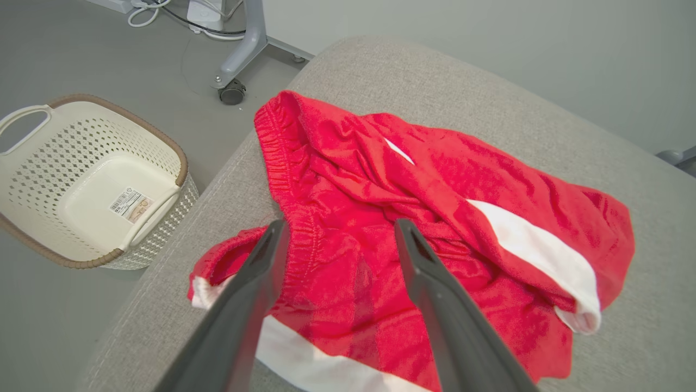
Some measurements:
can see the caster - yes
nearest to cam (the shorts at pixel (370, 250)|the spot at (420, 20)) - the shorts at pixel (370, 250)
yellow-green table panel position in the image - not in the image
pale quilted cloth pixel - not found
larger camera distance the spot at (381, 325) or the spot at (256, 160) - the spot at (256, 160)
the spot at (442, 129) depth - 0.229 metres
depth at the cream perforated basket - 0.531 metres
